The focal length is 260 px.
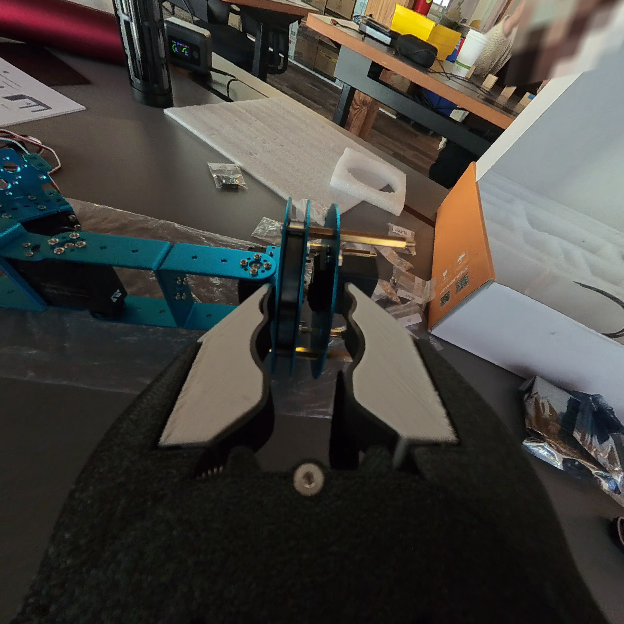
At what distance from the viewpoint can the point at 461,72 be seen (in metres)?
1.091

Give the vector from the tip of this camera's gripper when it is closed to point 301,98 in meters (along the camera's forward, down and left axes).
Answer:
(2.735, -2.341, 0.112)

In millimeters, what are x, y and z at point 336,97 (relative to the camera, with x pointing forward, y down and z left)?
(3260, -2669, -310)

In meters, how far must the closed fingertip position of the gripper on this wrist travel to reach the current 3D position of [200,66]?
0.618

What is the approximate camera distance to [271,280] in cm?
14.7

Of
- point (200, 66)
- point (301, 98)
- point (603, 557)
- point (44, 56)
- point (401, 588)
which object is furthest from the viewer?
point (301, 98)

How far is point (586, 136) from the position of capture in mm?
314

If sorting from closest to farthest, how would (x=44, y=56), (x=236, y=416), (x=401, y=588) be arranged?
1. (x=401, y=588)
2. (x=236, y=416)
3. (x=44, y=56)

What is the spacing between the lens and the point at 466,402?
71mm

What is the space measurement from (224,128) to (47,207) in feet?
0.970

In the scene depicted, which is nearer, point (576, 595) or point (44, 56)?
point (576, 595)

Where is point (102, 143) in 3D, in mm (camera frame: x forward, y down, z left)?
(318, -205, 254)

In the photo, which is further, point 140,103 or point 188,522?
point 140,103

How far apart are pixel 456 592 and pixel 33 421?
219 millimetres

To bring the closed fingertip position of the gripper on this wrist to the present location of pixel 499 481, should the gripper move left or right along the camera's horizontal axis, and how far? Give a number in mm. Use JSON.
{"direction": "right", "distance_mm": 40}

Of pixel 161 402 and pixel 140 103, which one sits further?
pixel 140 103

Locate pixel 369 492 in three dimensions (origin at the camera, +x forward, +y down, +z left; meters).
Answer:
(0.049, 0.034, -0.011)

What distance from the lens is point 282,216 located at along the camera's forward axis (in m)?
0.331

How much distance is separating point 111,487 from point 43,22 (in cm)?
65.3

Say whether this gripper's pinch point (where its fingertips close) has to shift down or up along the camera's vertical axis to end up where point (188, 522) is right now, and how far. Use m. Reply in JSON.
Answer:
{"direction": "down", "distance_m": 0.052}

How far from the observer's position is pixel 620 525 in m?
0.203

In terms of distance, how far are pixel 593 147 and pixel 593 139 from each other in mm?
11

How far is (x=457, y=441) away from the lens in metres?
0.062

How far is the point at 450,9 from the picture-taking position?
3217 millimetres

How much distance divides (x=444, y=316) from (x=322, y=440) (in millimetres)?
167

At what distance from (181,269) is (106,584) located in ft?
0.417

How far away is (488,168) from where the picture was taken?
0.321 meters
